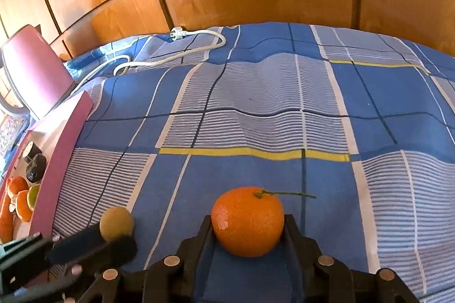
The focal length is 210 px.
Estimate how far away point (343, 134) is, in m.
0.158
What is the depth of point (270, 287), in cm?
9.8
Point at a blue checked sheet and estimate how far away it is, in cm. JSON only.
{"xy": [409, 156], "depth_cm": 13.4}
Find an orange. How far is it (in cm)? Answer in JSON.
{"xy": [247, 222], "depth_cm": 9.6}
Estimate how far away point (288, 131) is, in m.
0.165
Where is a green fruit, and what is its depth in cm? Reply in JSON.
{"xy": [116, 221], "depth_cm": 11.9}
